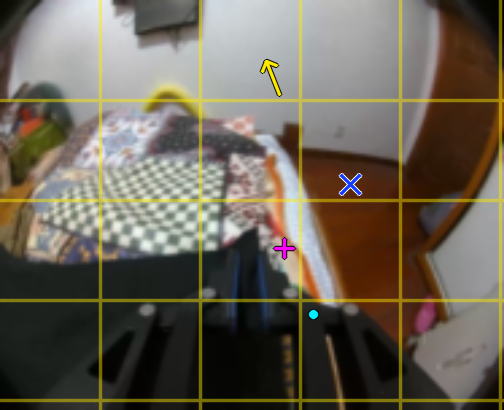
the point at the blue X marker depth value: 1.326 metres
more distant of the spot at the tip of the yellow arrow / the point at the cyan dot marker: the spot at the tip of the yellow arrow
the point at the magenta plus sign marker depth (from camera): 0.258 metres
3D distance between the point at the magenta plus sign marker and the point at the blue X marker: 1.324 metres
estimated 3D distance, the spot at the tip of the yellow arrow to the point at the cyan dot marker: 1.299 metres
